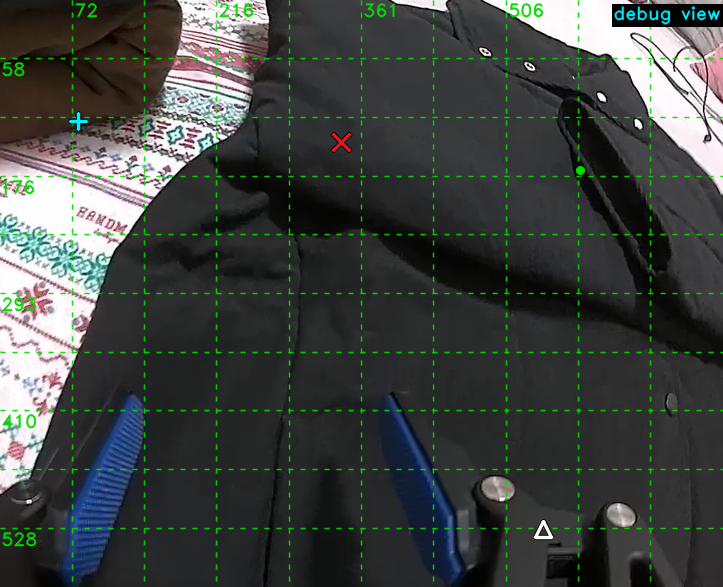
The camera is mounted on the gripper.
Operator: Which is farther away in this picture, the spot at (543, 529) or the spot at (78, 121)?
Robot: The spot at (78, 121) is deeper.
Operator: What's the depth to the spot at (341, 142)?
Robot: Roughly 185 millimeters from the viewpoint.
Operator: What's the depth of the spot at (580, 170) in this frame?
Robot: Roughly 283 millimeters.
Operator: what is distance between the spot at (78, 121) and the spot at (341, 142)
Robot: Estimated: 139 millimeters.
